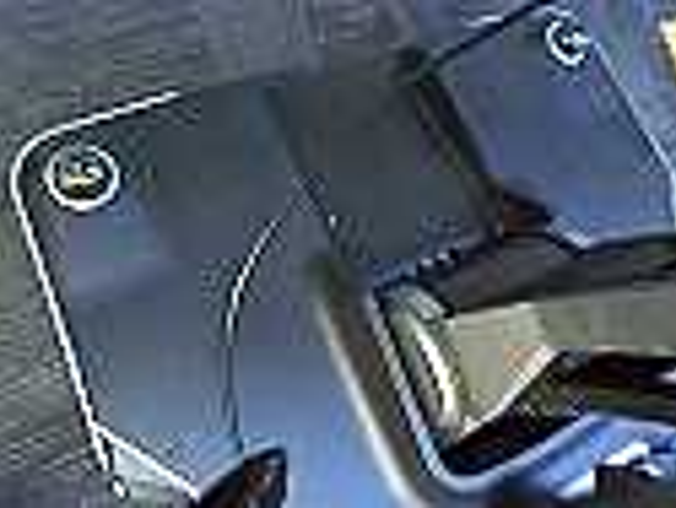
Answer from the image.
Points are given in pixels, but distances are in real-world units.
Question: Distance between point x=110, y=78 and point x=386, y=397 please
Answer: They're about 585 millimeters apart.

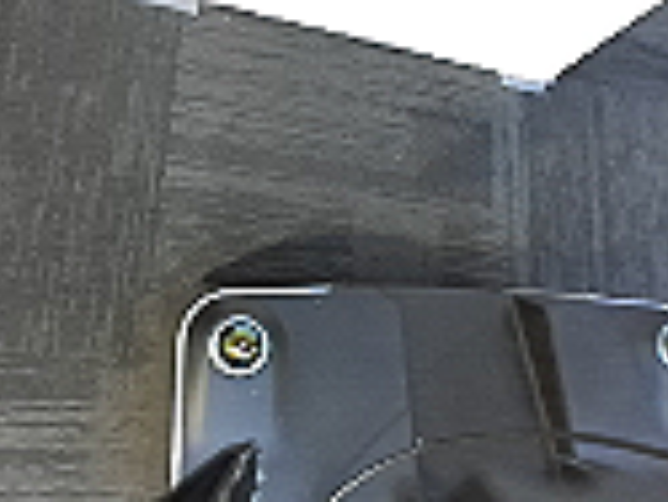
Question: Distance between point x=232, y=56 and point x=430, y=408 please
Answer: They're about 616 millimeters apart.

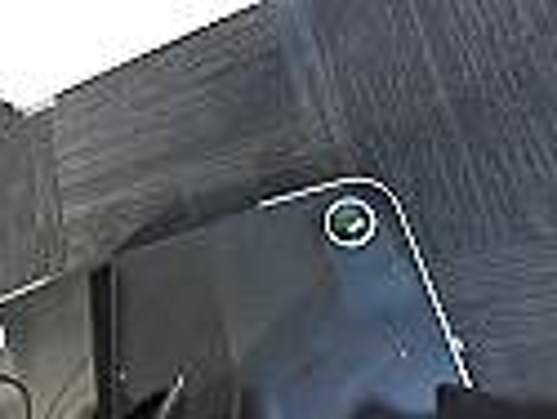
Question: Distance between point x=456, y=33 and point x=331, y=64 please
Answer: They're about 221 millimeters apart.

